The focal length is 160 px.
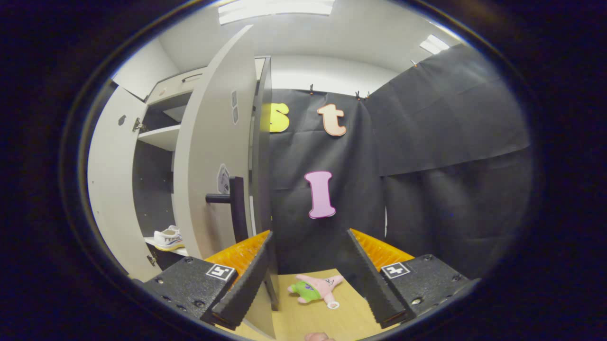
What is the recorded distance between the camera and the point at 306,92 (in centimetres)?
108.5

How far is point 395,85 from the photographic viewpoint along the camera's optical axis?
2.451 feet

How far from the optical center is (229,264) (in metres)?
0.078

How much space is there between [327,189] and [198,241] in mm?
803

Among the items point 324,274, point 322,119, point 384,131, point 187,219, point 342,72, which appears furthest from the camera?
point 342,72

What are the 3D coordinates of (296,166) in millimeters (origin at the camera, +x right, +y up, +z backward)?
(-50, 54, -904)

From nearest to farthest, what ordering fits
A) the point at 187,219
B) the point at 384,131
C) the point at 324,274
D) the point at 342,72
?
1. the point at 187,219
2. the point at 324,274
3. the point at 384,131
4. the point at 342,72

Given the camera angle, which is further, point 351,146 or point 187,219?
point 351,146

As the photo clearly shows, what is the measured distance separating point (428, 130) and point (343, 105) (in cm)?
71.0

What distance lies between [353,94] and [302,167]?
0.925 metres

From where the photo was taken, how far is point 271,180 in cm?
87.3

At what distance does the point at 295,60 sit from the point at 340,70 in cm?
49.8

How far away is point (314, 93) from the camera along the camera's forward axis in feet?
3.596

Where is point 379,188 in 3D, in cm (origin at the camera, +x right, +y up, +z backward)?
(49.9, -10.9, -92.7)

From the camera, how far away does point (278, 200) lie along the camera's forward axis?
2.784ft

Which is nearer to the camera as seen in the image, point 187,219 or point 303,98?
point 187,219

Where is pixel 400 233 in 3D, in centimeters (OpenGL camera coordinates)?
(62.7, -44.0, -77.5)

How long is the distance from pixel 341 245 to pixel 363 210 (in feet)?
0.964

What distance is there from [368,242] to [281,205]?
0.770m

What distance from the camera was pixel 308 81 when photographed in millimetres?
1132

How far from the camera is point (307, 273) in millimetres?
717

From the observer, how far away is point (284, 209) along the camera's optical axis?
2.765 feet

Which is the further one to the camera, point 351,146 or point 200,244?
point 351,146
